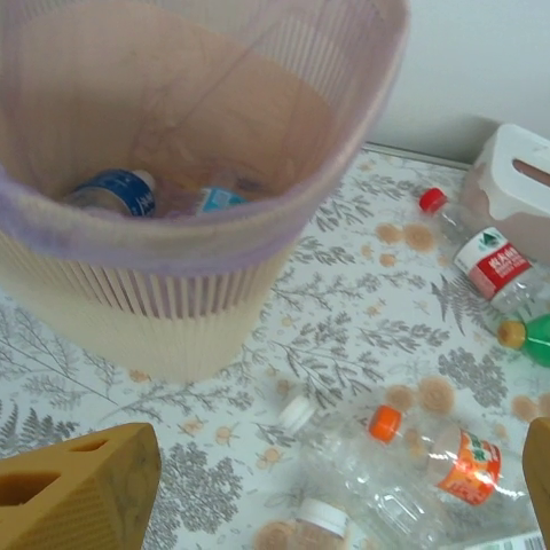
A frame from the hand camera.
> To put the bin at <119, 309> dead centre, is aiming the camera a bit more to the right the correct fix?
No
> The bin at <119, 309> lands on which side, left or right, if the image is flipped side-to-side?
Right
